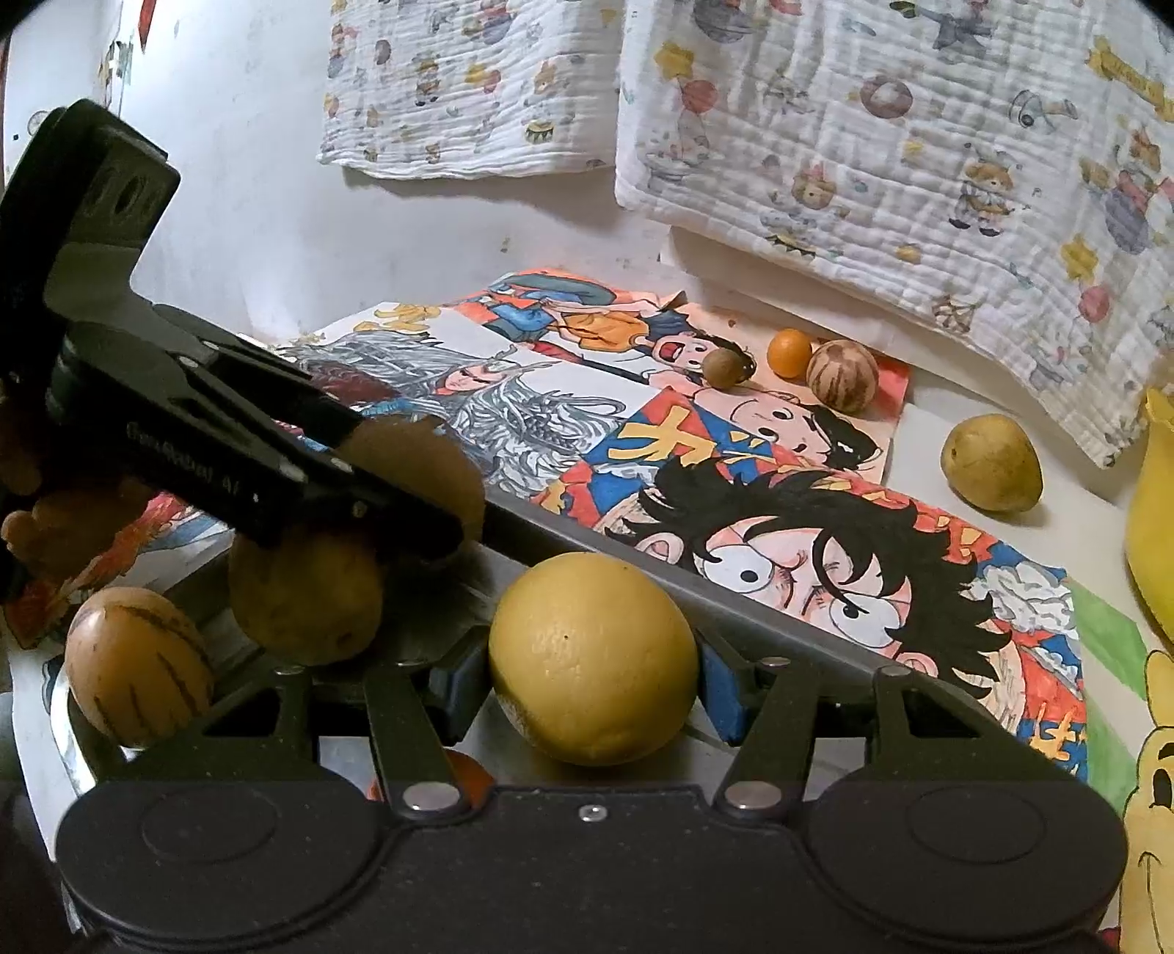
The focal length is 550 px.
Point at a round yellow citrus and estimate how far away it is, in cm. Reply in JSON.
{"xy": [593, 654], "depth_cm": 11.3}
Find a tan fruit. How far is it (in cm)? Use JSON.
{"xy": [988, 455], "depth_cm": 24.3}
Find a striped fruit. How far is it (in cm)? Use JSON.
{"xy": [841, 372], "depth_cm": 32.6}
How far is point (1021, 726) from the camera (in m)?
0.15
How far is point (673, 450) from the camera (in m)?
0.28
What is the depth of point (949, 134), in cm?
23.7
